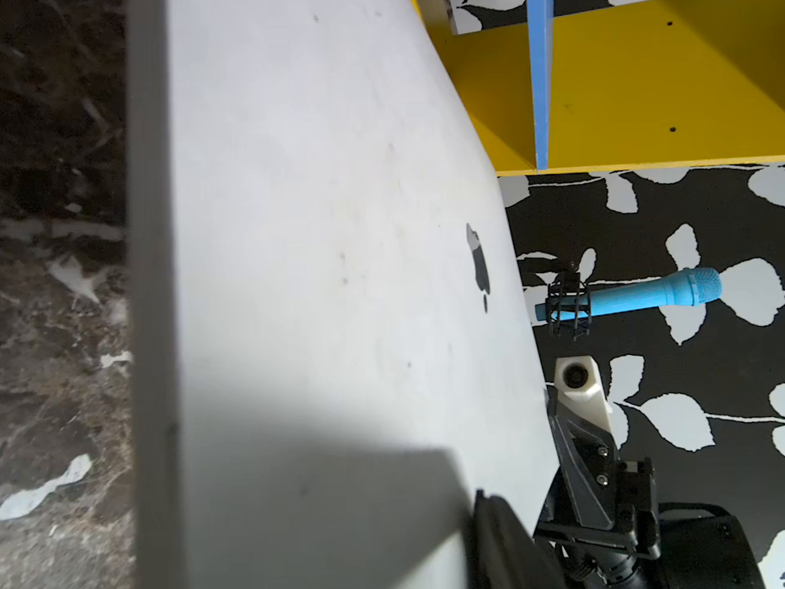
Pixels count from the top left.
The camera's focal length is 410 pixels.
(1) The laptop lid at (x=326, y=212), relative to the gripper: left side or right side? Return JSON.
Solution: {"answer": "left"}
